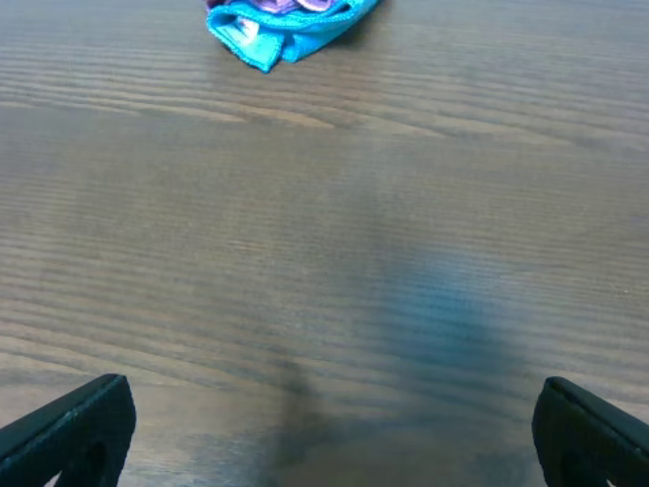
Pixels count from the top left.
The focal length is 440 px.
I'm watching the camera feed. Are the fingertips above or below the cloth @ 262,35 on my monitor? below
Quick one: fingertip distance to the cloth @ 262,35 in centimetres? ~30.2cm
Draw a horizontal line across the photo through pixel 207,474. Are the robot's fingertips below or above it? above
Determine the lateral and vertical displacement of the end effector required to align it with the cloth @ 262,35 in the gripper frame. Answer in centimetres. left: 5.0cm, then up: 6.8cm
